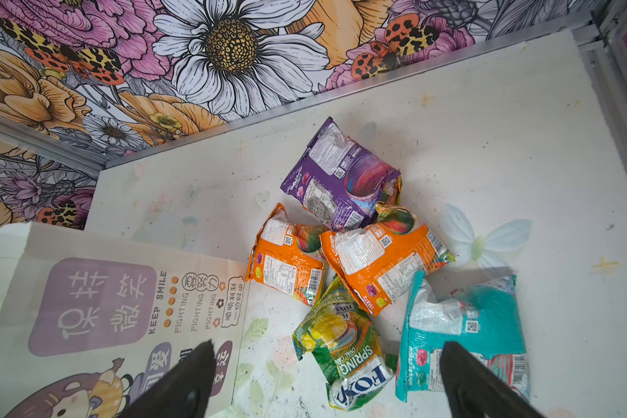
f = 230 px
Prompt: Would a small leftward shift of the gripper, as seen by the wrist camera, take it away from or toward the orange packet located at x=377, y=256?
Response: away from

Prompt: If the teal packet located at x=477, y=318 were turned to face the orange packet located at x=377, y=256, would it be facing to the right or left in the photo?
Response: left

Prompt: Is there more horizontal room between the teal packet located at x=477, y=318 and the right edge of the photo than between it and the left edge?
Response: no

